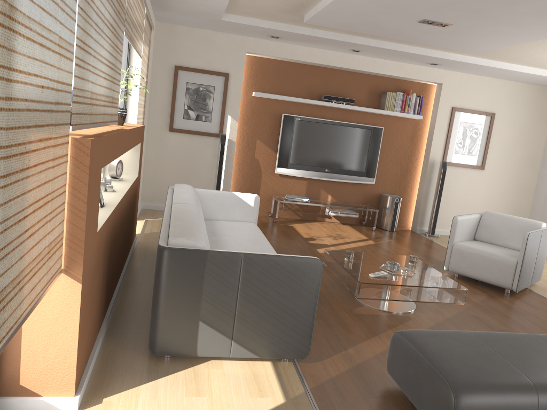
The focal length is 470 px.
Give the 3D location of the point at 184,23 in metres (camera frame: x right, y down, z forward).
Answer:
(-1.15, -2.34, 6.10)

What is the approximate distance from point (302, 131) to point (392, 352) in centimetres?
478

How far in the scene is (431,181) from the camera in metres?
7.38

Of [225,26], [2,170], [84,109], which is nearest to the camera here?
[2,170]

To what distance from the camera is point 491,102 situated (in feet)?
24.0

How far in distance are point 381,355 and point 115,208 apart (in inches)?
75.5

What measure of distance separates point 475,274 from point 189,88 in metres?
4.26

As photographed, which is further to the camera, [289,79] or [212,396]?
[289,79]

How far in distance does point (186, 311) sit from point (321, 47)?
502cm

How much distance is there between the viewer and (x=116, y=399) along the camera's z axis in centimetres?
222

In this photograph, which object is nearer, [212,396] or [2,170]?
[2,170]

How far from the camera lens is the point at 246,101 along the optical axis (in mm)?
6873

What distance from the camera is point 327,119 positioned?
281 inches

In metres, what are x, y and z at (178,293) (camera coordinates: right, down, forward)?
(-0.50, 0.47, 2.51)

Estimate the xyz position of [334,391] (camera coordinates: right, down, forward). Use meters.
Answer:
(0.32, 1.00, 2.53)

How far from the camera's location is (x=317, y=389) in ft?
8.30

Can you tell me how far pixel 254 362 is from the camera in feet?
8.94

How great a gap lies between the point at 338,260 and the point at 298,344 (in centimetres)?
142

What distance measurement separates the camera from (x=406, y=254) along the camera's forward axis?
231 inches

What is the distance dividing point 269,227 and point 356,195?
1743 mm

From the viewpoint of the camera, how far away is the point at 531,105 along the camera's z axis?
24.5 feet

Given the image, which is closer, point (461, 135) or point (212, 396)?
point (212, 396)

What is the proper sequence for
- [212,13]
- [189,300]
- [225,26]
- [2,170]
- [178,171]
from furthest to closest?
[178,171] → [225,26] → [212,13] → [189,300] → [2,170]
